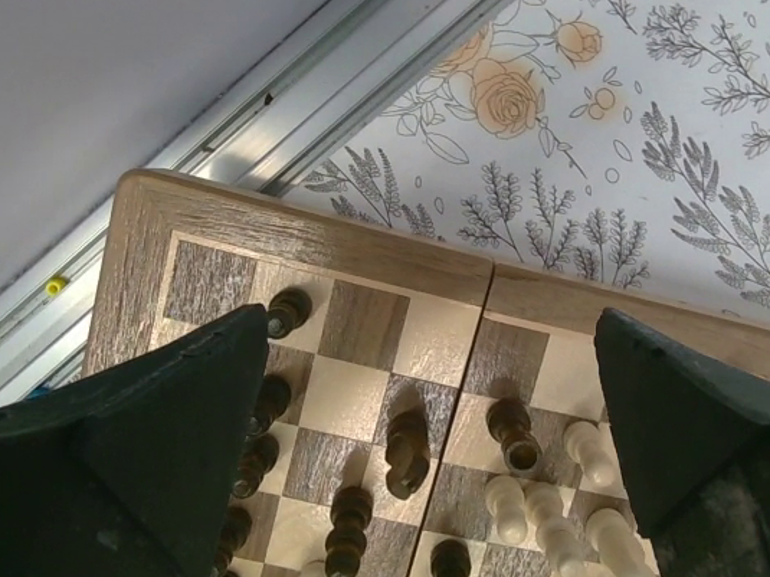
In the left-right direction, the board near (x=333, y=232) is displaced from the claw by 4cm to the left.
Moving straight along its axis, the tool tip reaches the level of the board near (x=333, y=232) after 6cm.
